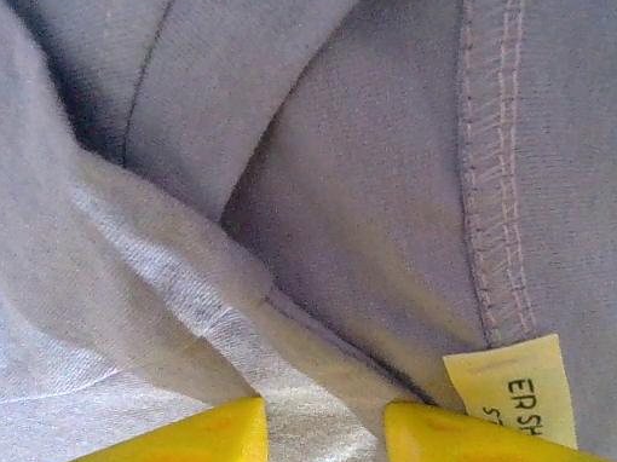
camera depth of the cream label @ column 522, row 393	76 mm
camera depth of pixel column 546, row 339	70 mm
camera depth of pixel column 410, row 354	78 mm
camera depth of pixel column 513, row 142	60 mm
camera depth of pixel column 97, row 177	70 mm
